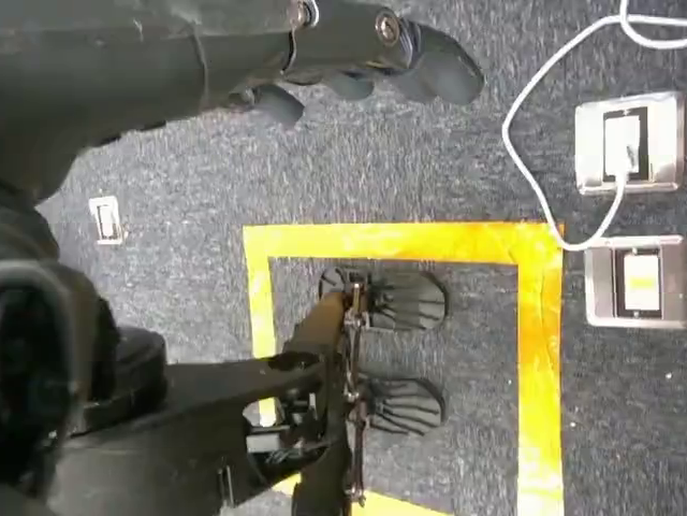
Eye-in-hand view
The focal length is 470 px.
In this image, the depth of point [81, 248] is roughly 108.7 cm.
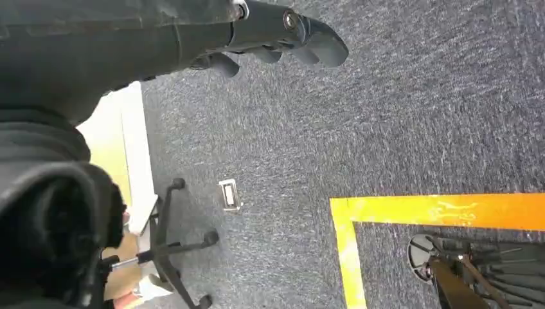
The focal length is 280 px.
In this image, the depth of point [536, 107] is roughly 40.1 cm.
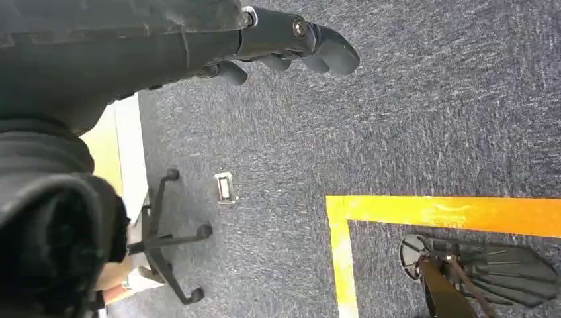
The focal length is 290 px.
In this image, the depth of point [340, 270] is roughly 68.0 cm.
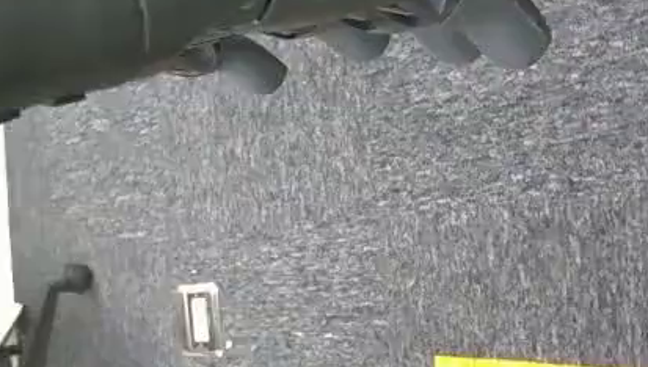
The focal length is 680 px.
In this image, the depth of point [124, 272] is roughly 110.9 cm.
